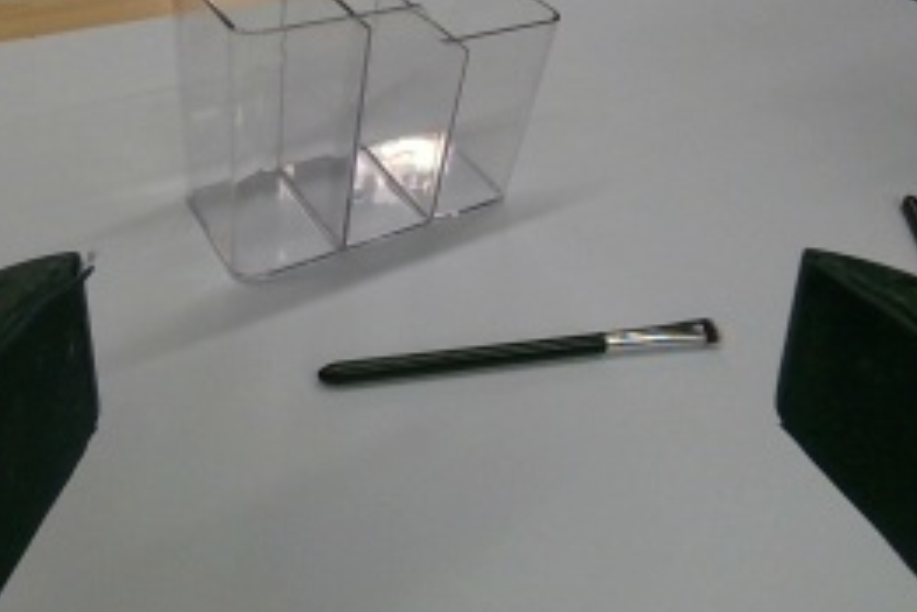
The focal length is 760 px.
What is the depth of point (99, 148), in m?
0.332
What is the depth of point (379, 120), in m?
0.259
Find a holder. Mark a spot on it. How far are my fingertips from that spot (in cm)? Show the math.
Where the fingertips would meet: at (422, 288), depth ≈ 11.4 cm
Holder: at (365, 40), depth ≈ 23.2 cm
Ahead = object depth − fingertip depth = 23.2 − 11.4 = 11.8 cm
Right of the fingertips ≈ -0.7 cm
Down from the fingertips ≈ -6.8 cm
Distance = √(ahead² + right² + down²) = √(11.8² + (-0.7)² + (-6.8)²) = 13.6 cm
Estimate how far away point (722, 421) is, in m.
0.254
